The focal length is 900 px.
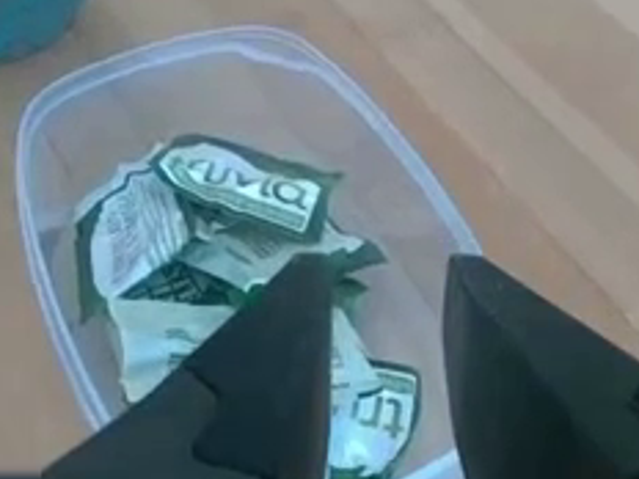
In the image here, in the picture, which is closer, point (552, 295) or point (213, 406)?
point (213, 406)

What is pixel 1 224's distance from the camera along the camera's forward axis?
273mm

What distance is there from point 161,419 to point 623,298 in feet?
0.736

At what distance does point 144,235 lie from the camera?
0.796 feet

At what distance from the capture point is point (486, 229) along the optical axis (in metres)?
0.280

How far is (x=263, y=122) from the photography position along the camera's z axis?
0.939 ft

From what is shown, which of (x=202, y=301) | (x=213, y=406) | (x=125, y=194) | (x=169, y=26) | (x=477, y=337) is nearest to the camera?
(x=213, y=406)

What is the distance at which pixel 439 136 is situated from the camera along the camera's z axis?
30.3 centimetres

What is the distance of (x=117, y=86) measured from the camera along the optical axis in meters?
0.254

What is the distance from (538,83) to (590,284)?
0.088m

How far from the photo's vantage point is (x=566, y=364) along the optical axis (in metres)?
0.077

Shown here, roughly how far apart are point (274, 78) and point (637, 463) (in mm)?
220

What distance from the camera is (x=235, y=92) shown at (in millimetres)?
276

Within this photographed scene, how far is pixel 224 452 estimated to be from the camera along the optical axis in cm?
6.2

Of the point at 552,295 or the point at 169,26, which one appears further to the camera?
the point at 169,26

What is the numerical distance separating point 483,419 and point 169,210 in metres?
0.168

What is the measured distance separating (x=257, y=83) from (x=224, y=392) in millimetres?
212

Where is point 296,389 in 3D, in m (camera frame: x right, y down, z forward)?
(-0.002, 0.012, 0.073)

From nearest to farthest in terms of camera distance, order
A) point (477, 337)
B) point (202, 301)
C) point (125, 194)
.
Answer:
1. point (477, 337)
2. point (202, 301)
3. point (125, 194)

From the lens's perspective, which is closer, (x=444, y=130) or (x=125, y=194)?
(x=125, y=194)

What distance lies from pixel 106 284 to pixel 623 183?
17.1 centimetres

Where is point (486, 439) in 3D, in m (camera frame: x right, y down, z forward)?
(0.017, 0.020, 0.093)

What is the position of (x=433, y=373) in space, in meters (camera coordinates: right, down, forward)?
(0.030, 0.035, 0.241)
